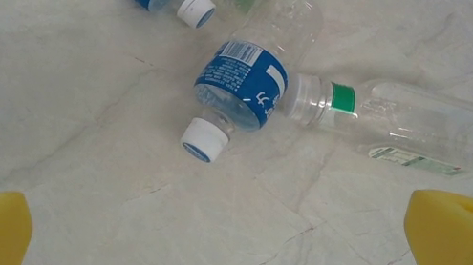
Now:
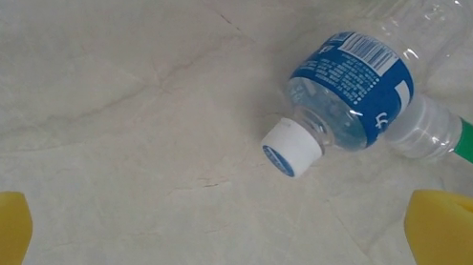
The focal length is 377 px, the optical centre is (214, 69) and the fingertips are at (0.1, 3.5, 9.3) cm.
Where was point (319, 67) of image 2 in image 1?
[207, 72]
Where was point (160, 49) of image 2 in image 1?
[91, 95]
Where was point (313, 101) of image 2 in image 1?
[212, 100]
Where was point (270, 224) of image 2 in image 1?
[211, 209]
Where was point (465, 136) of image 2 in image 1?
[337, 94]
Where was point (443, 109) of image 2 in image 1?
[315, 79]
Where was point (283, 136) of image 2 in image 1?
[192, 132]
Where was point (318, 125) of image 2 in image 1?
[220, 117]
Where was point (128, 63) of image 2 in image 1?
[68, 112]
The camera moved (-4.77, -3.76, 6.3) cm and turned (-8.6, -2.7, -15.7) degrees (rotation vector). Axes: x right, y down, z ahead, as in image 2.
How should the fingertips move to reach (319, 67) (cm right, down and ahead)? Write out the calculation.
Match in image 1: (207, 72)
Lens distortion: small
Without the rotation = (207, 72) rotated by (8.6, 2.7, 15.7) degrees = (232, 16)
Shift in x = 232 - 319 = -87 px
Pixels from centre = 232 - 214 = 18 px
Depth = (focal length * move right - pixels from centre * move ahead) / shift = (377 * (-4.77) - 18 * 6.3) / (-87) = (-1798.29 - 113.4) / (-87) = -1911.69 / (-87) = 22.0 cm
Right of the camera = (x - centre x) * depth / focal length = (319 - 214) * 22.0 / 377 = 6.1 cm
Down from the camera = (y - centre y) * depth / focal length = (67 - 69) * 22.0 / 377 = -0.1 cm
Offset = (right, down, depth) - fingertips = (6.1, -0.1, 22.0) - (0.1, 3.5, 9.3) = (6.0, -3.6, 12.7) cm
Between the fingers? no
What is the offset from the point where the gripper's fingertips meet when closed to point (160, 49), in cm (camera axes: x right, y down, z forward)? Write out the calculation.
Match in image 1: (91, 95)
Lens distortion: small
Without the rotation = (91, 95) rotated by (8.6, 2.7, 15.7) degrees = (115, 7)
Shift in x = 115 - 160 = -45 px
Pixels from centre = 115 - 214 = -99 px
Depth = (focal length * move right - pixels from centre * move ahead) / shift = (377 * (-4.77) - (-99) * 6.3) / (-45) = (-1798.29 - (-623.7)) / (-45) = -1174.59 / (-45) = 26.1 cm
Right of the camera = (x - centre x) * depth / focal length = (160 - 214) * 26.1 / 377 = -3.7 cm
Down from the camera = (y - centre y) * depth / focal length = (49 - 69) * 26.1 / 377 = -1.4 cm
Offset = (right, down, depth) - fingertips = (-3.7, -1.4, 26.1) - (0.1, 3.5, 9.3) = (-3.8, -4.9, 16.8) cm
Between the fingers? no
